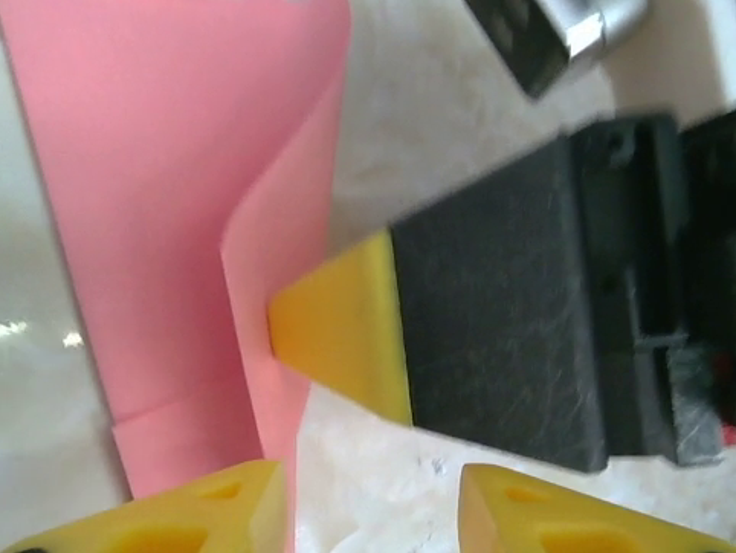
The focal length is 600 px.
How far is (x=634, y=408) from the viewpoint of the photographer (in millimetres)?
103

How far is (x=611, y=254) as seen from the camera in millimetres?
104

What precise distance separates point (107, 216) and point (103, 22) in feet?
0.149

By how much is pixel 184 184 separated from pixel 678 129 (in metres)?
0.108

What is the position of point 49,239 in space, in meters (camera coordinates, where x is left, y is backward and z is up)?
(0.067, -0.126, 0.008)

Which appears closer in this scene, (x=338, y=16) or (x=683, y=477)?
(x=338, y=16)

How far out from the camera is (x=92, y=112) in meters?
0.134

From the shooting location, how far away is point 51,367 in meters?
0.124

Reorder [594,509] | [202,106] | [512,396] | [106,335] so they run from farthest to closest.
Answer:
[202,106], [106,335], [512,396], [594,509]

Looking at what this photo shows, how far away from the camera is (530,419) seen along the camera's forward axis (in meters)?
0.098

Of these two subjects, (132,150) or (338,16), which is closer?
(132,150)

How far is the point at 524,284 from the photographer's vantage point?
9.8cm

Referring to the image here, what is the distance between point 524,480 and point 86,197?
0.349ft

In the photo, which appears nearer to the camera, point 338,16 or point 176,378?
point 176,378

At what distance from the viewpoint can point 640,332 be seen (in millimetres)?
103

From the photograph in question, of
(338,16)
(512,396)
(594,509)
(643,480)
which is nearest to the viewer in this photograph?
(594,509)

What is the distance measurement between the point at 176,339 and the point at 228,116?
60mm

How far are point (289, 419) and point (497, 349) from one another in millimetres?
75

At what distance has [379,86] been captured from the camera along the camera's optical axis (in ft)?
0.648

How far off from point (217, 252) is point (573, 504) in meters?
0.105

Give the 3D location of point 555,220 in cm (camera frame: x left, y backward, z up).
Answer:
(-3.0, -9.6, 0.9)

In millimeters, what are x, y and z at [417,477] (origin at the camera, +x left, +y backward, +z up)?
(-16, -191, -64)

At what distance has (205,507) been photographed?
74 millimetres
